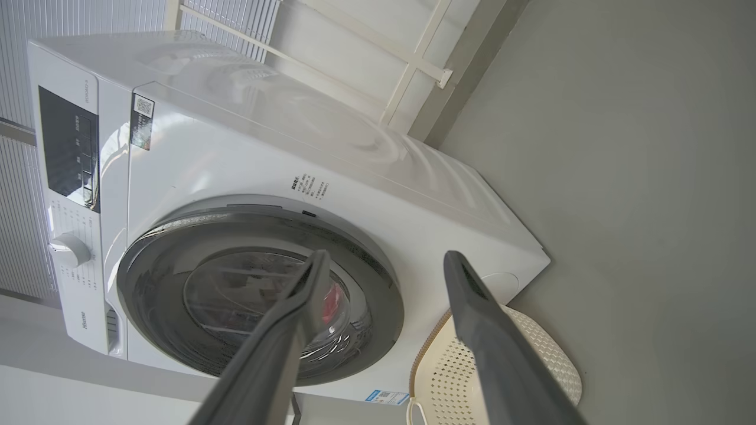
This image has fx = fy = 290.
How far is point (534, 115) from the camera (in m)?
0.78
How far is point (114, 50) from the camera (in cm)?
38.5
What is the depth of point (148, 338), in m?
0.53
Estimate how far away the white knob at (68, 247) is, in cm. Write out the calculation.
Physical span ≈ 5.5 cm
Endpoints: (62, 234), (77, 266)
Apparent span = sqrt((77 - 62)^2 + (266 - 234)^2) = 35 px
Depth = focal length * physical span / apparent span = 290 * 5.5 / 35 = 45.6 cm
